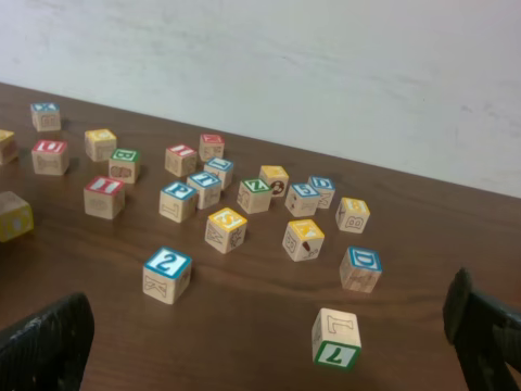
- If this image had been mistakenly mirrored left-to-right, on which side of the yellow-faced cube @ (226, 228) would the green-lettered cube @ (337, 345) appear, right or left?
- left
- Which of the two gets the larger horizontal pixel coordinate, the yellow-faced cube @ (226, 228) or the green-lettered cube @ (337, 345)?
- the green-lettered cube
